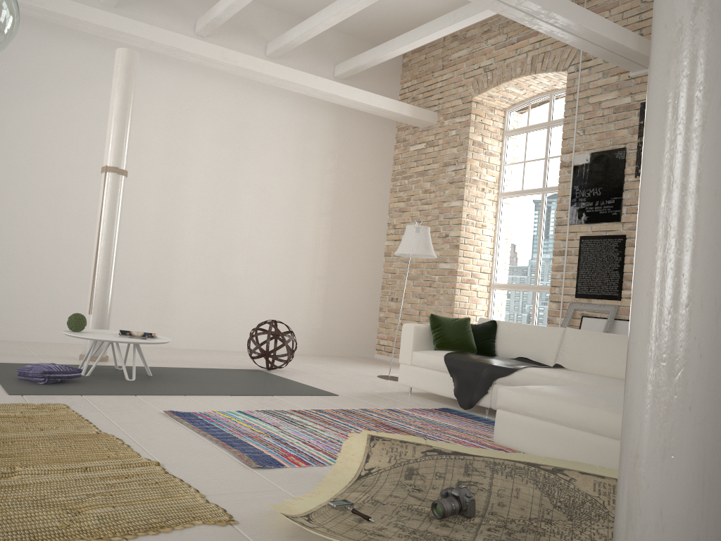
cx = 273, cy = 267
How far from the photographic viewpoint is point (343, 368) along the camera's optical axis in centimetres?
775

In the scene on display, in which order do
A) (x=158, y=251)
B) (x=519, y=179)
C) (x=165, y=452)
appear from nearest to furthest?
1. (x=165, y=452)
2. (x=158, y=251)
3. (x=519, y=179)

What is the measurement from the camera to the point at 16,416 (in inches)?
138

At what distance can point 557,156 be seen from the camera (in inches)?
317

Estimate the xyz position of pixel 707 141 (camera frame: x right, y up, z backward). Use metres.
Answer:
(0.96, 0.28, -1.40)

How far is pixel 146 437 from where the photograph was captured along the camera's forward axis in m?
3.35

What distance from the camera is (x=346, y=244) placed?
30.9 feet

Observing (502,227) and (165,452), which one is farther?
(502,227)

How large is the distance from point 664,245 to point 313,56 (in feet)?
27.0

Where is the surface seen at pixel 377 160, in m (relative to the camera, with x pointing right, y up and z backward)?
(1.60, 1.65, -9.69)

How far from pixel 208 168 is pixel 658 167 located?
7146 millimetres

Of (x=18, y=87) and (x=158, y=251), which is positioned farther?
(x=158, y=251)

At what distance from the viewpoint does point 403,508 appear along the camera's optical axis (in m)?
2.59

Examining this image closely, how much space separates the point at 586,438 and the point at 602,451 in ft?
0.33

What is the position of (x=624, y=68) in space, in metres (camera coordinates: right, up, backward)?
(3.61, 2.05, -6.47)

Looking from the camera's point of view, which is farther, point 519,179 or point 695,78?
point 519,179

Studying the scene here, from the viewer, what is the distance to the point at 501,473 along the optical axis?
2782mm

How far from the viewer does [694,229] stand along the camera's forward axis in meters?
1.39

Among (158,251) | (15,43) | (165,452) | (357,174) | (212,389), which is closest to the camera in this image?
(165,452)

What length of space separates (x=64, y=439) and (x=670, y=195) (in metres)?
2.77

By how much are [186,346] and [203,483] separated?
5.59 metres

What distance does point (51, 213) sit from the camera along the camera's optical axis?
24.1ft

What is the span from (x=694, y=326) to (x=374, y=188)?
27.6 ft
